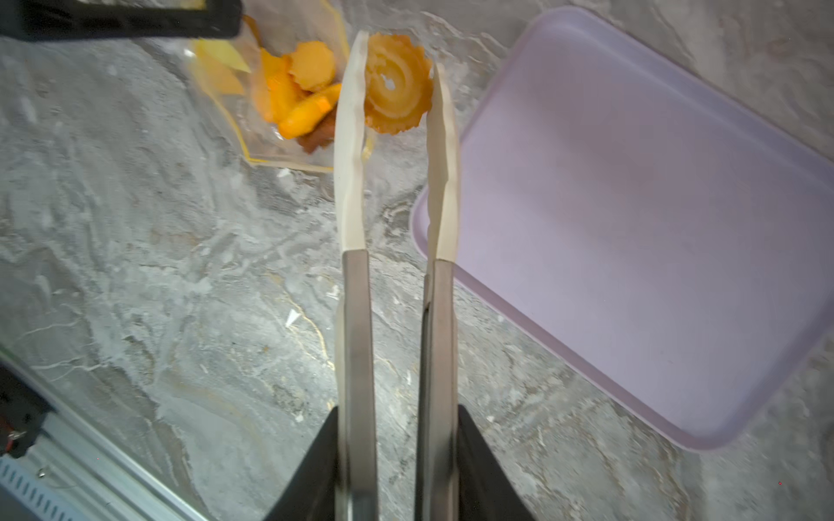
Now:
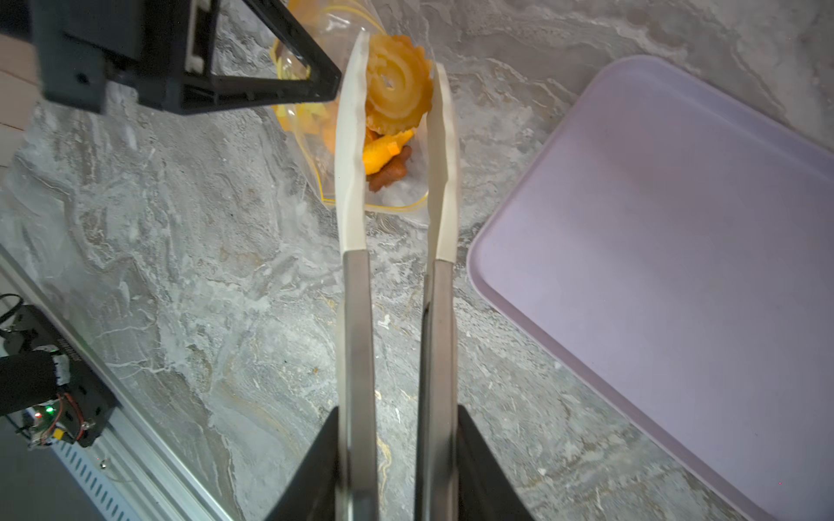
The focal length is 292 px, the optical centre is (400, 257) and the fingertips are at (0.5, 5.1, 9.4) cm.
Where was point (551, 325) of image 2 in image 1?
[496, 284]
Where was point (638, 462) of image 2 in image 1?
[573, 398]
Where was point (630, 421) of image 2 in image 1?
[566, 364]
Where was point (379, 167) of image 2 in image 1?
[312, 126]
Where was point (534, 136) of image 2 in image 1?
[471, 93]
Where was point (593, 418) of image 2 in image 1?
[533, 364]
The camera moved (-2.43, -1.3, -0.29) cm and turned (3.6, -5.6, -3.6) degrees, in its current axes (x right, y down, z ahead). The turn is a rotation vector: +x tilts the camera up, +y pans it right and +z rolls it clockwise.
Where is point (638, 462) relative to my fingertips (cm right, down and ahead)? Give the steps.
Same point in image 1: (573, 398)
Lens distortion: small
Corrected for the turn = (573, 398) rotated by (-3.6, 5.6, 3.6) degrees = (610, 445)
Shift in x = 610 - 638 = -28 px
Pixels from centre = 610 - 400 = 210 px
Depth = (focal length × move right - pixels from centre × move ahead) / shift = (292 × (-2.43) - 210 × (-0.29)) / (-28) = (-709.56 - (-60.9)) / (-28) = -648.66 / (-28) = 23.2 cm
Right of the camera ≈ 19.0 cm
Down from the camera ≈ 15.3 cm
From the fingertips = (right, down, depth) - fingertips = (19.0, 15.3, 23.2) - (0.5, 5.1, 9.4) = (18.5, 10.2, 13.8) cm
Between the fingers? no
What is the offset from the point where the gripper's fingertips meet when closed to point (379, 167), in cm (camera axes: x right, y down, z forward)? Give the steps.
Same point in image 1: (312, 126)
Lens distortion: small
Corrected for the turn = (312, 126) rotated by (-3.6, 5.6, 3.6) degrees = (352, 146)
Shift in x = 352 - 379 = -27 px
Pixels from centre = 352 - 400 = -48 px
Depth = (focal length × move right - pixels from centre × move ahead) / shift = (292 × (-2.43) - (-48) × (-0.29)) / (-27) = (-709.56 - 13.92) / (-27) = -723.48 / (-27) = 26.8 cm
Right of the camera ≈ -1.9 cm
Down from the camera ≈ -7.6 cm
From the fingertips = (right, down, depth) - fingertips = (-1.9, -7.6, 26.8) - (0.5, 5.1, 9.4) = (-2.4, -12.7, 17.4) cm
Between the fingers? no
